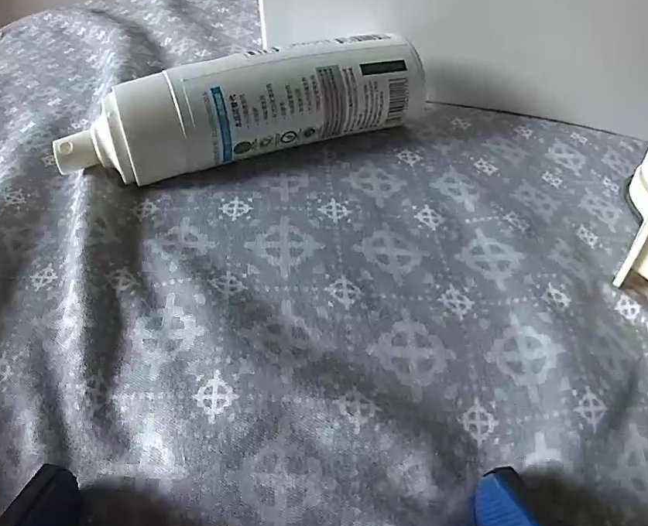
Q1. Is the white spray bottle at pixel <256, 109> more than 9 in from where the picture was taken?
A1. no

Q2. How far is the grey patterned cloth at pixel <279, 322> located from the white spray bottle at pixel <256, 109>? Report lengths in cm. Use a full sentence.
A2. Measured point to point, the grey patterned cloth at pixel <279, 322> and the white spray bottle at pixel <256, 109> are 8.0 cm apart.

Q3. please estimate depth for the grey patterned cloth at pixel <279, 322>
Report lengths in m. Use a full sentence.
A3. The grey patterned cloth at pixel <279, 322> has a depth from the camera of 0.142 m.

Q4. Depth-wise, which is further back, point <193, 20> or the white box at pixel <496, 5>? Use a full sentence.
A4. Between the white box at pixel <496, 5> and point <193, 20>, the one that lies farther from the camera is point <193, 20>.

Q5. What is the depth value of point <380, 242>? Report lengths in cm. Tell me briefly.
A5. Looking through the camera, point <380, 242> is about 16.7 cm away.

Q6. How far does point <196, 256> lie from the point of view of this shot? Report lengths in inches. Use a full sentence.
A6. From the viewpoint of this photo, point <196, 256> is 6.3 in away.

